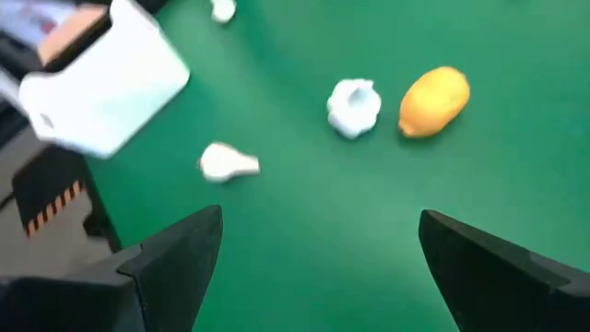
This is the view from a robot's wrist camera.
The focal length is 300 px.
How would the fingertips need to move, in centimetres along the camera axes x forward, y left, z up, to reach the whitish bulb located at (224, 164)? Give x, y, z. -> [22.5, 8.9, 2.2]
